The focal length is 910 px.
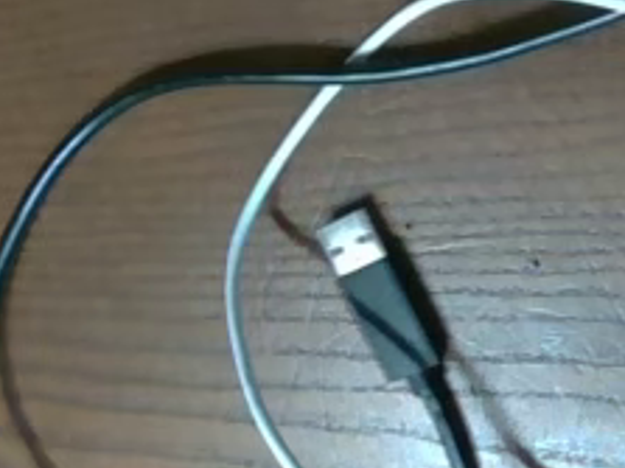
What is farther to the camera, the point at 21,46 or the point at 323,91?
the point at 21,46

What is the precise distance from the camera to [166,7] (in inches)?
8.43

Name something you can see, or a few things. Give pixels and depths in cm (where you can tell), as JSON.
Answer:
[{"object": "plug", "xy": [385, 290], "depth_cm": 20.1}, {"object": "black cable", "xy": [9, 239]}]

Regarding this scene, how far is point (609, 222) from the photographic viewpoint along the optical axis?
18.7 cm

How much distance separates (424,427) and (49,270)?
4.11 inches

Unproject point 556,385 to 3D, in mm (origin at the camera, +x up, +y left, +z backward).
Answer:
(-34, -55, -198)

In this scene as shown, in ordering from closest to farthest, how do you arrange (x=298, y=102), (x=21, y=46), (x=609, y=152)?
(x=609, y=152) < (x=298, y=102) < (x=21, y=46)

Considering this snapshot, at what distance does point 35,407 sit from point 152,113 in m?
0.089

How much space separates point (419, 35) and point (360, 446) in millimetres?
97

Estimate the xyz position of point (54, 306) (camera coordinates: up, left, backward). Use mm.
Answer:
(-19, 66, -242)

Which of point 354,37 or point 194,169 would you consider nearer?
point 354,37

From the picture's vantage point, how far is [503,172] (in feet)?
0.634

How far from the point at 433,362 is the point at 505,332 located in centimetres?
1.8

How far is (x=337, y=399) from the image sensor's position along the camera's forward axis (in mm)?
218

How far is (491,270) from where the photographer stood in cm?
19.8

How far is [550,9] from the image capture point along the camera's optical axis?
0.600 feet

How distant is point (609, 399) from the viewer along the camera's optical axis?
0.194 m

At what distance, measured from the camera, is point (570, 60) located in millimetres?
184
